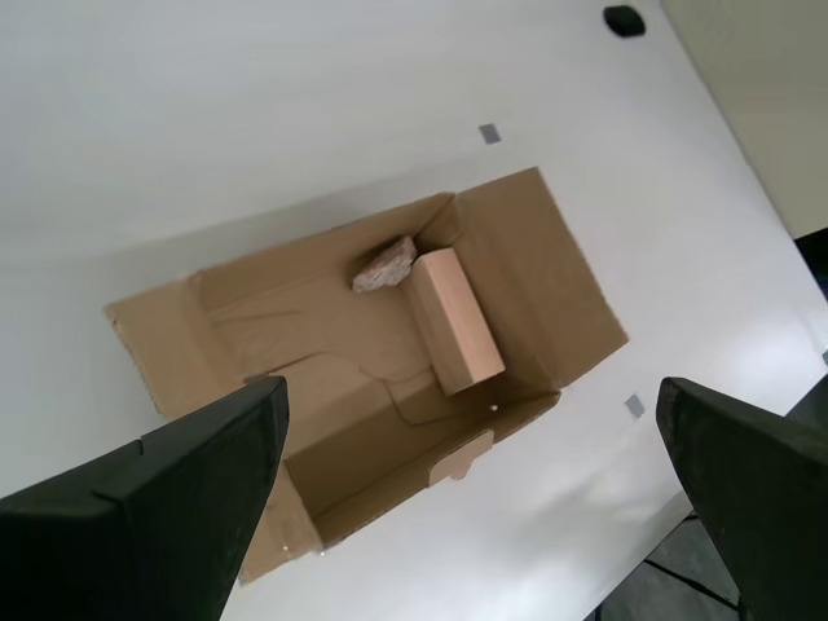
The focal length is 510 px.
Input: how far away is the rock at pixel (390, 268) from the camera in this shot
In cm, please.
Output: That's 46.6 centimeters.
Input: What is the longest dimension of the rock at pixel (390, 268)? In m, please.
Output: Roughly 0.066 meters at its longest.
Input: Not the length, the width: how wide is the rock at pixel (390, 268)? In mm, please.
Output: Somewhere near 31 millimeters.
